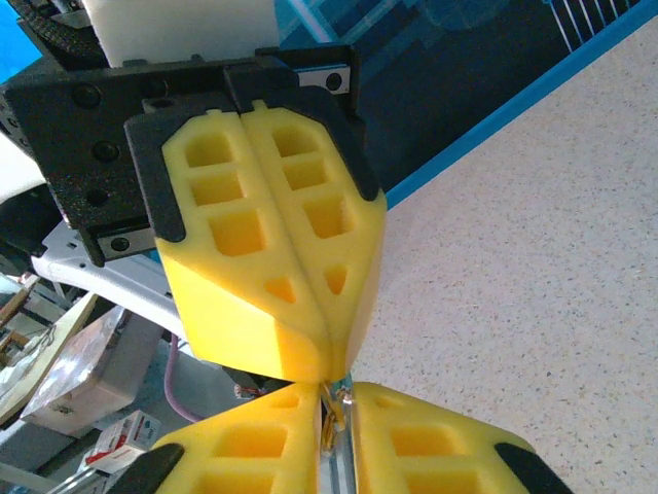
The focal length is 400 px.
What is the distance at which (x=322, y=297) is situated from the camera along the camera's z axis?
0.249ft

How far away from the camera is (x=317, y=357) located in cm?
7.4

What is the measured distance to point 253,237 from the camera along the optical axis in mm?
85

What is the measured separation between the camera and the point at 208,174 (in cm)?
8.5

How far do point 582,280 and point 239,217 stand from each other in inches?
15.01

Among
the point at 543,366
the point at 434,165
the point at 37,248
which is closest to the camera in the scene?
the point at 543,366

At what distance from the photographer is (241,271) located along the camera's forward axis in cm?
7.5

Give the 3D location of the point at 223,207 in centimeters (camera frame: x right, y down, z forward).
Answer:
(-2.2, -0.9, 8.1)

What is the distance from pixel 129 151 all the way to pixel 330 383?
0.085 meters

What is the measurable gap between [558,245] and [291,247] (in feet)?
1.338

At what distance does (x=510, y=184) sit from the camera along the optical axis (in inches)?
20.29

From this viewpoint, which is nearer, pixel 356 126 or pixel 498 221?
pixel 356 126

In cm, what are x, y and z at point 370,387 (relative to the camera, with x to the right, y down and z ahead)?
(0.8, 2.9, 8.5)

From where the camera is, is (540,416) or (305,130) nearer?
(305,130)

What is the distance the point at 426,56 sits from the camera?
62.4cm

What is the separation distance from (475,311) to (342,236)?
1.244 feet

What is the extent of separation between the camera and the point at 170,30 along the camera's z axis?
11.4 cm

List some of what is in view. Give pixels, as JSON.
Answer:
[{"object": "key", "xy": [331, 415]}]
